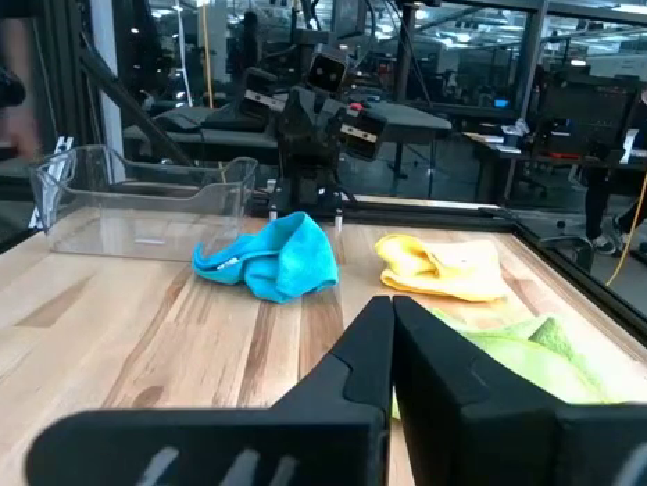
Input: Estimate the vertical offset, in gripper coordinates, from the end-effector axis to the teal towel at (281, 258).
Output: The gripper should go 5.5 in down.
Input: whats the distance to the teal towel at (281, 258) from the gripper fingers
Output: I'd put it at 15.6 in.
